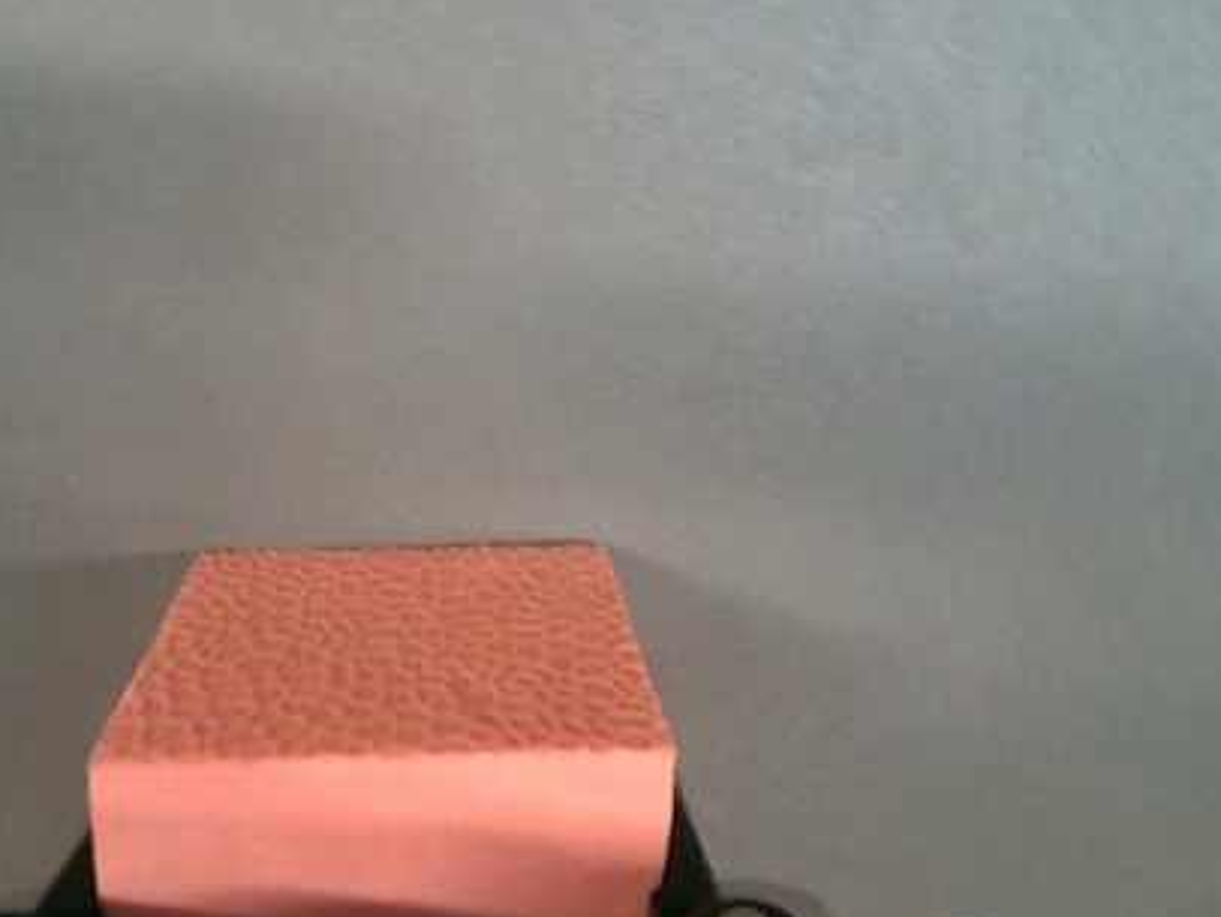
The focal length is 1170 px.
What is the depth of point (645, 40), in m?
0.160
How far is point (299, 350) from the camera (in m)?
0.167
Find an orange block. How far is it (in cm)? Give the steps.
Position in the image: (386, 768)
Edges: (94, 822), (669, 822)
Apparent size = 669 − 94 = 575 px
Real size ≈ 5.7 cm
Distance from the camera = focal length × real size ÷ apparent size = 1170 × 5.7 ÷ 575 = 11.6 cm
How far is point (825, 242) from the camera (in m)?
0.168
